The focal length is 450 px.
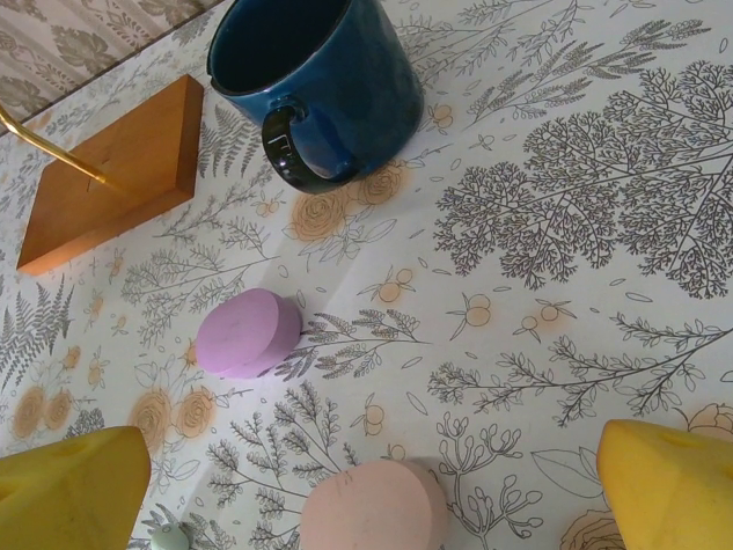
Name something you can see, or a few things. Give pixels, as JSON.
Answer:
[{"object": "earbud", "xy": [170, 540]}]

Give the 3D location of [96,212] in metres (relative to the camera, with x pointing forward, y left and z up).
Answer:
(0.377, 0.226, 0.052)

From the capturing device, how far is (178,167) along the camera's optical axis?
0.34 metres

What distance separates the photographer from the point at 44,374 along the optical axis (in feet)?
1.19

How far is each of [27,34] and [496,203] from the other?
57.0cm

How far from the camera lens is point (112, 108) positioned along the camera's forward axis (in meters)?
0.48

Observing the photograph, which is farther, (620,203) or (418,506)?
(620,203)

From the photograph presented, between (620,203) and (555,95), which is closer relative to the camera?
(620,203)

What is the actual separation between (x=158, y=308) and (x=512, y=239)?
0.24 metres

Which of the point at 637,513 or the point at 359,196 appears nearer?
the point at 637,513

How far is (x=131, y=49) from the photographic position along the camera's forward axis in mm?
510

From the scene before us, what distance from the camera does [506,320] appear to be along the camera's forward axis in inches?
7.72

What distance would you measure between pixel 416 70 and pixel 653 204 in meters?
0.16

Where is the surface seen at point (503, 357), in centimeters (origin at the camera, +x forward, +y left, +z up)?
(19.1, -5.8, -3.5)

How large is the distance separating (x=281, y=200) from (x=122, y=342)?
159mm

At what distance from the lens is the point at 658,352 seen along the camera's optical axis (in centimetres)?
16.4

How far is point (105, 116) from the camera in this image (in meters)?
0.48

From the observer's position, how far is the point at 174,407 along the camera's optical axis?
0.28 metres
